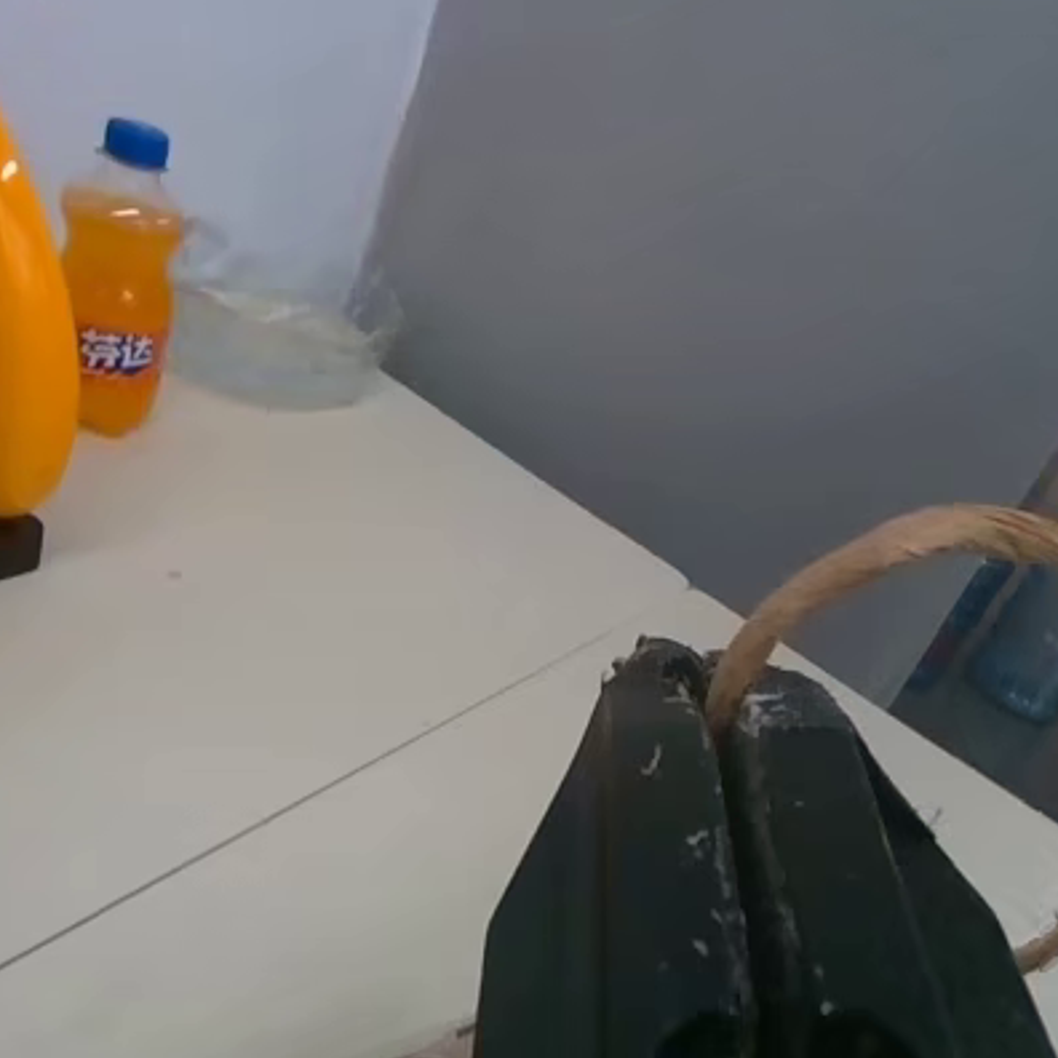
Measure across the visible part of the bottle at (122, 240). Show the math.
True span ≈ 15.2 cm
Opposite edges: (122, 118), (122, 434)
Span in the image = 434 - 118 = 316 px
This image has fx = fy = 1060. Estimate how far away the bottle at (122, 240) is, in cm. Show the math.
Depth = focal length * true span / span in the image = 1060 * 15.2 / 316 = 51.0 cm
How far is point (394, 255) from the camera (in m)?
0.783
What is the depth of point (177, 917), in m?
0.327
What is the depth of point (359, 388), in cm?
68.4
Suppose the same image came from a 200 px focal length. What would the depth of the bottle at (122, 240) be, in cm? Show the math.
Depth = focal length * true span / span in the image = 200 * 15.2 / 316 = 9.6 cm
